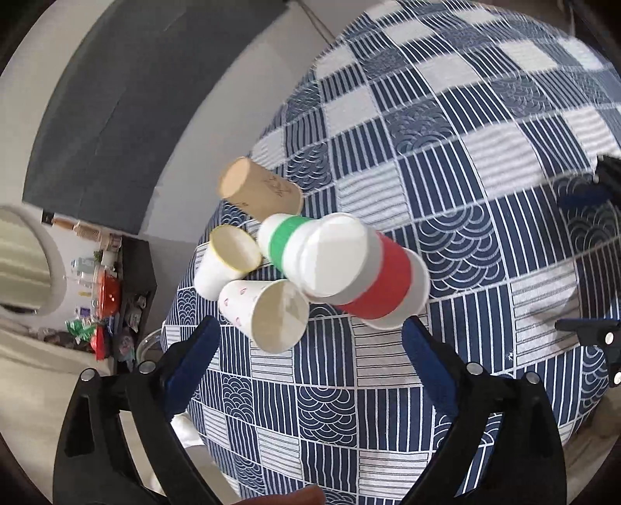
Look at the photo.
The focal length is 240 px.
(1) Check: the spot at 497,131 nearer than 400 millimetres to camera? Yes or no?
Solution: yes
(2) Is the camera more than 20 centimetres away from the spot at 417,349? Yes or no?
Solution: no
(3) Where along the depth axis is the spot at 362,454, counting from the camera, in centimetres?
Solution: 17.4 centimetres
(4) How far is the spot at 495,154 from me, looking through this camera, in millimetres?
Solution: 161 millimetres
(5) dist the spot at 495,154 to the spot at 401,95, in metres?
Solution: 0.140 metres
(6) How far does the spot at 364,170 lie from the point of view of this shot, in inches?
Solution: 9.7 inches
